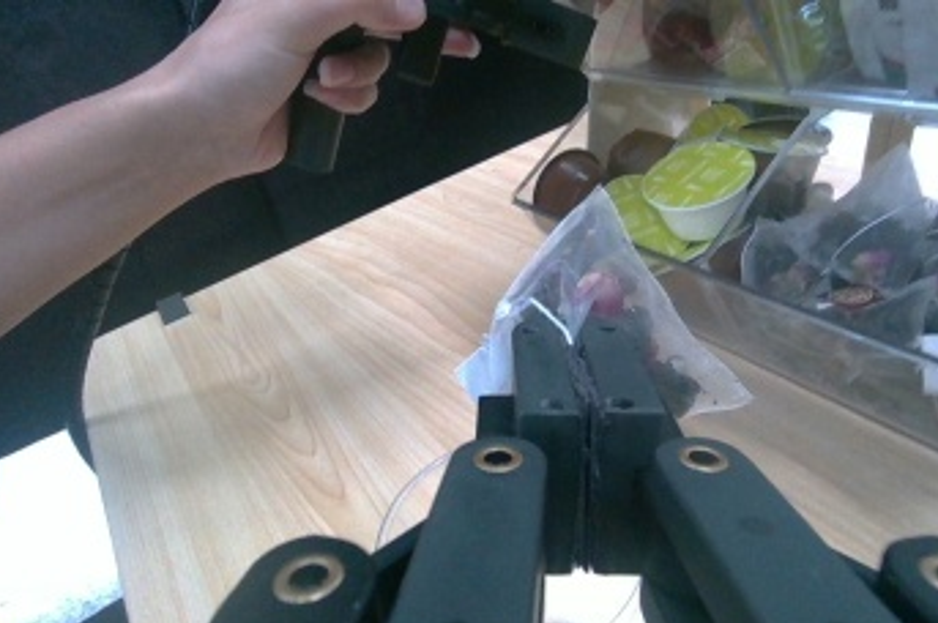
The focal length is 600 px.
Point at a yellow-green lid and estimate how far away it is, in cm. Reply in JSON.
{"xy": [704, 170], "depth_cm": 28.6}
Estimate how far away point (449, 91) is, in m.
1.248
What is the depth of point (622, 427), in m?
0.077
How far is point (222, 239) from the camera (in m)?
1.132
